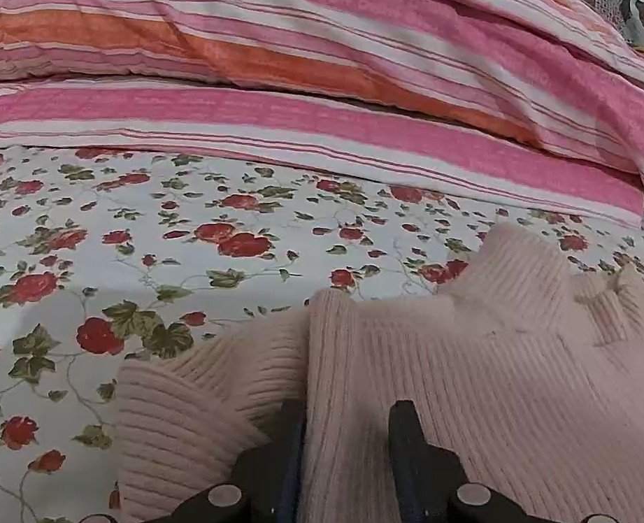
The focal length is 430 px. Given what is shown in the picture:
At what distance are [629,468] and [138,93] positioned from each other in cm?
40.9

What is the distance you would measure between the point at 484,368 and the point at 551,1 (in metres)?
0.367

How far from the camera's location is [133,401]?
0.349ft

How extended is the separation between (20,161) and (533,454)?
1.115 ft

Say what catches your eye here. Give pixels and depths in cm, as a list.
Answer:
- pale pink ribbed knit sweater [528,414]: 12.3 cm

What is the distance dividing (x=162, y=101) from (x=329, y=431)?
0.313 m

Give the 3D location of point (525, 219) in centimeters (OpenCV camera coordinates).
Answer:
(15.1, -3.4, 29.5)

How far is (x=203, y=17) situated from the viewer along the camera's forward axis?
0.990ft

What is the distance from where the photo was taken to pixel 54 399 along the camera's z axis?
0.113 metres

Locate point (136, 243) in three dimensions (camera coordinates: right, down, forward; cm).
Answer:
(-8.8, -1.0, 19.0)

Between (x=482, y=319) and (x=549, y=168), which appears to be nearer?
(x=482, y=319)

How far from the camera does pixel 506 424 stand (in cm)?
11.9

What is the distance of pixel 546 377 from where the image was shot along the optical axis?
0.139 meters

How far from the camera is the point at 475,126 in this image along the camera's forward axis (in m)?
0.368

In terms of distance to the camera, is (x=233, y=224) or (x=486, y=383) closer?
(x=486, y=383)

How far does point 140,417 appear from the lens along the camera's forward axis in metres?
0.103

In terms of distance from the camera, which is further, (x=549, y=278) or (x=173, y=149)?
(x=173, y=149)

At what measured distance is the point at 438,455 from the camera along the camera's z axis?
0.086 m
